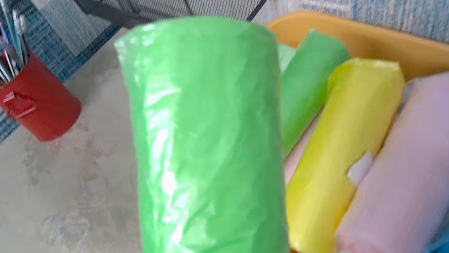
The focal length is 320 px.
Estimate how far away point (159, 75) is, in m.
0.074
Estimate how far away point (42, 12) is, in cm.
61.9
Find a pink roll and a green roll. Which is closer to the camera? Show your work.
Pink roll: pixel (439, 133), depth ≈ 20.3 cm
Green roll: pixel (200, 65), depth ≈ 7.3 cm
Compare the depths: 7.3 < 20.3
Answer: green roll
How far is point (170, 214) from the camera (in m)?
0.074
